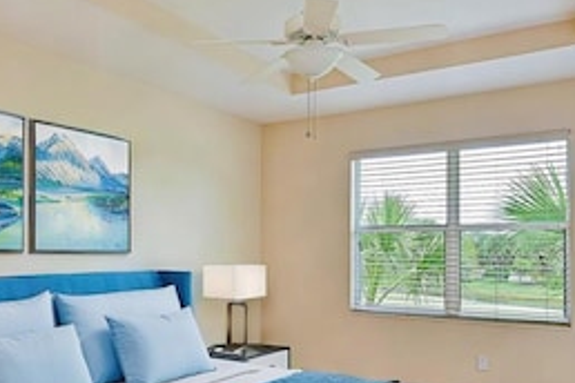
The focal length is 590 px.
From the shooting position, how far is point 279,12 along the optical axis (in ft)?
11.6

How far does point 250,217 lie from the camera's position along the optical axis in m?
5.59

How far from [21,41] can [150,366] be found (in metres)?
2.05

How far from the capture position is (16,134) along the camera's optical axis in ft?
11.0

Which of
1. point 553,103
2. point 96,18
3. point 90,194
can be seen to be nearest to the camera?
point 96,18

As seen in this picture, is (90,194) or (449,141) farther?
(449,141)

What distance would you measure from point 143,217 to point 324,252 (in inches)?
73.1

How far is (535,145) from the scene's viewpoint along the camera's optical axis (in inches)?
184

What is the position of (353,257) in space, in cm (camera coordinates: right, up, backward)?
(55, -61, -532)

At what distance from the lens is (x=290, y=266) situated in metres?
5.60

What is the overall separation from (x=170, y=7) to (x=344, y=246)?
8.88ft

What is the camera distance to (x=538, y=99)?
15.4 ft

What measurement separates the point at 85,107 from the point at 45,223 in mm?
842

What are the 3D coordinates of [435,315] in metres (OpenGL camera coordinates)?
(1.18, -1.04, -4.90)

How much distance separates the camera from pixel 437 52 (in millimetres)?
4291

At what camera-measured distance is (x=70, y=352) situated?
2.61m

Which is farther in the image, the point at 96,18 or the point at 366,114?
the point at 366,114

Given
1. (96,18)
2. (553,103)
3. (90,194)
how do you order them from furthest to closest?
1. (553,103)
2. (90,194)
3. (96,18)

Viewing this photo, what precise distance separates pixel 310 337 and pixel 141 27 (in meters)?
3.25

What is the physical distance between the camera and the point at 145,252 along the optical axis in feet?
14.1

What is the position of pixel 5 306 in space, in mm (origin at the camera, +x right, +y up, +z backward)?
(-1425, -581, -2794)

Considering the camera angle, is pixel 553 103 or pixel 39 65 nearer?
pixel 39 65

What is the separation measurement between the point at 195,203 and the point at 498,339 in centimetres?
262
